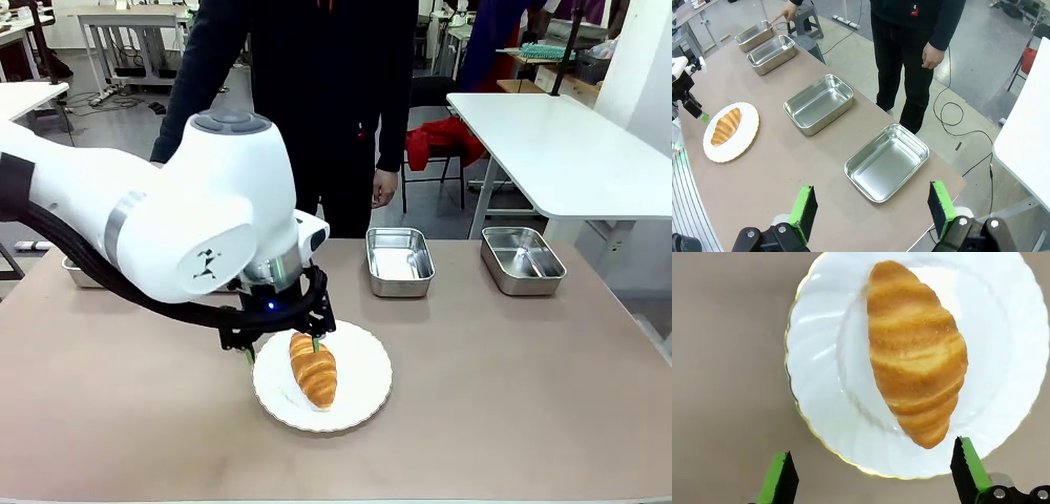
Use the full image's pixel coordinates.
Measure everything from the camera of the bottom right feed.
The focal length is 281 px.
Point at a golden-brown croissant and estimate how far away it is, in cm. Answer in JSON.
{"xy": [915, 351], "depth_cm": 17.3}
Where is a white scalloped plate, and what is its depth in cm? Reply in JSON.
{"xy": [1004, 309], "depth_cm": 20.2}
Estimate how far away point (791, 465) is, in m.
0.135
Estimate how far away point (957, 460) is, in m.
0.130
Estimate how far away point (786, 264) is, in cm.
19.8
